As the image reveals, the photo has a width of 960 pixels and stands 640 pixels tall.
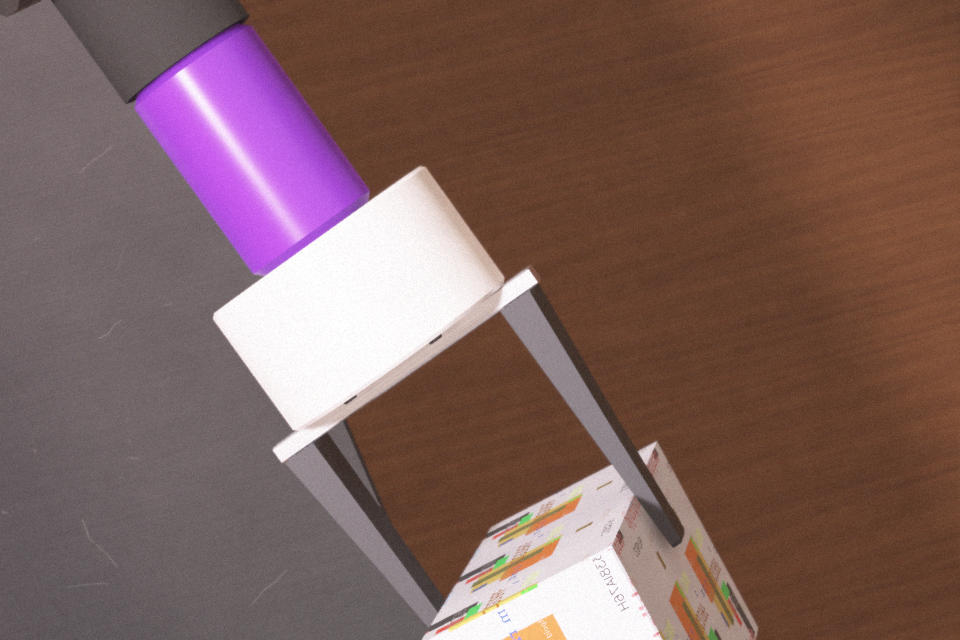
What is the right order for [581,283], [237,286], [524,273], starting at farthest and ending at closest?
[581,283] → [237,286] → [524,273]

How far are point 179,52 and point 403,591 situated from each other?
7.44 inches

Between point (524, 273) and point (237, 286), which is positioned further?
point (237, 286)

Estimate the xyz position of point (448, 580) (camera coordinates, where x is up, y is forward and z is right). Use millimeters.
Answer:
(-161, 2120, -19)

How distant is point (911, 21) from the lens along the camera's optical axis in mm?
2438

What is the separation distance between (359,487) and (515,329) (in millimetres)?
79

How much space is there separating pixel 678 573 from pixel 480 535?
1037mm

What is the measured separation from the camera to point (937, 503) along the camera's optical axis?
217.2 cm

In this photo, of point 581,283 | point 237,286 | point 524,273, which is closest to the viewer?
point 524,273

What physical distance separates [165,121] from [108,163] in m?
0.31

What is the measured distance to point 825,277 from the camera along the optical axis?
2.29 metres

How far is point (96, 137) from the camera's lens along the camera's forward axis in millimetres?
1408

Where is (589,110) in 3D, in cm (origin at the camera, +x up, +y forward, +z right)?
(14.5, 237.2, 7.6)

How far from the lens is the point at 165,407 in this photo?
4.338 ft

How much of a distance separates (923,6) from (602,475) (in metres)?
1.32

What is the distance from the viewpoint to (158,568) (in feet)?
4.18

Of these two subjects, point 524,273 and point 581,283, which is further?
point 581,283

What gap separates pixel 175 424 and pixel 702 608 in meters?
0.28

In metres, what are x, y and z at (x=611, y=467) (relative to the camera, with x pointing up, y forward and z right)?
(-0.051, 1.197, 0.046)

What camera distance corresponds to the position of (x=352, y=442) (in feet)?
4.32

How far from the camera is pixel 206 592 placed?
126.9 cm

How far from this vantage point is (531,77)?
2.39 m
